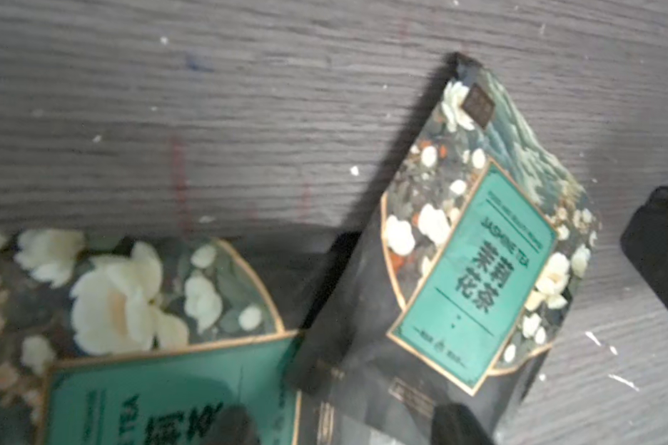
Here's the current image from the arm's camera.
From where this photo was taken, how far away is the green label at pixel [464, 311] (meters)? 0.124 m
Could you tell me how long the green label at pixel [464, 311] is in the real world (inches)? 1.9 in
